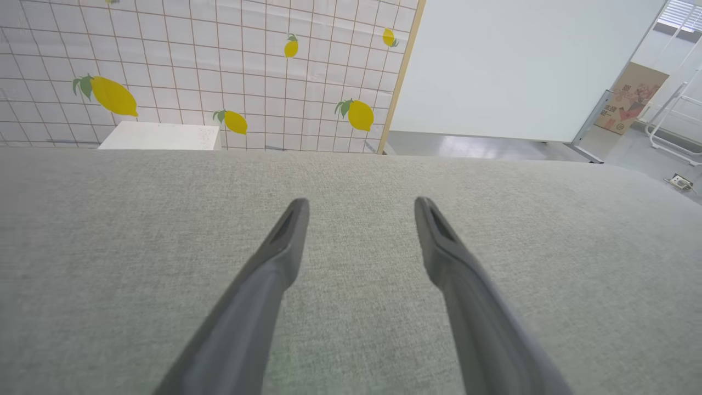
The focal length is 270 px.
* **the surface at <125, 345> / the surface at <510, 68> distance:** 1213 millimeters
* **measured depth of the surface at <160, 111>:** 612 millimeters
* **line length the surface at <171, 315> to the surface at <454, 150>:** 1093 millimeters
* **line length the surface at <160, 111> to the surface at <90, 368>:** 664 millimeters
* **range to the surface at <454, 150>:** 1069 millimeters
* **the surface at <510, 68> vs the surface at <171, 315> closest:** the surface at <171, 315>
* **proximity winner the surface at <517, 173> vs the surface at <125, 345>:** the surface at <125, 345>
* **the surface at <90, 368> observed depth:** 93 millimeters
